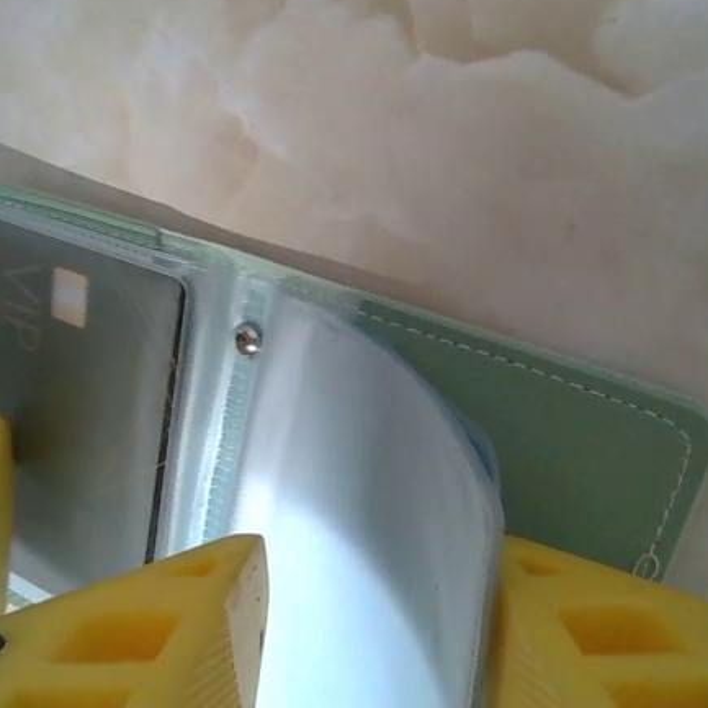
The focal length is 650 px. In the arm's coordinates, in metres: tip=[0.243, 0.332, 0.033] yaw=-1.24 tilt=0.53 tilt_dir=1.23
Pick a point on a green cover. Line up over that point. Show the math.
Green cover: at (561, 430)
Spot straight below the gripper: (405, 524)
Error right in the image ≈ 0.023 m
Error up in the image ≈ 0.017 m
Image right, in the arm's axes = (cos(yaw), sin(yaw)) = (cos(-1.24), sin(-1.24)) = (0.325, -0.946)
Image up, in the arm's axes = (-sin(yaw), cos(yaw)) = (0.946, 0.325)
Move = error right * image right + error up * image up = 0.023 * (0.325, -0.946) + 0.017 * (0.946, 0.325) = (0.024, -0.016) m
Goal = tip + move = (0.243, 0.332) + (0.024, -0.016) = (0.267, 0.316) m
Distance to move = sqrt(0.024^2 + (-0.016)^2) = 0.029 m
Lined up to begin with (within 0.02 m)? 0.029 >= 0.02, so no
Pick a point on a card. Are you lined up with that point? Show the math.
Card: at (87, 398)
Spot straight below the gripper: (405, 524)
Error right in the image ≈ -0.071 m
Error up in the image ≈ 0.015 m
Image right, in the arm's axes = (cos(yaw), sin(yaw)) = (cos(-1.24), sin(-1.24)) = (0.325, -0.946)
Image up, in the arm's axes = (-sin(yaw), cos(yaw)) = (0.946, 0.325)
Move = error right * image right + error up * image up = -0.071 * (0.325, -0.946) + 0.015 * (0.946, 0.325) = (-0.009, 0.072) m
Goal = tip + move = (0.243, 0.332) + (-0.009, 0.072) = (0.234, 0.404) m
Distance to move = sqrt((-0.009)^2 + 0.072^2) = 0.073 m
Lined up (within 0.02 m)? 0.073 >= 0.02, so no
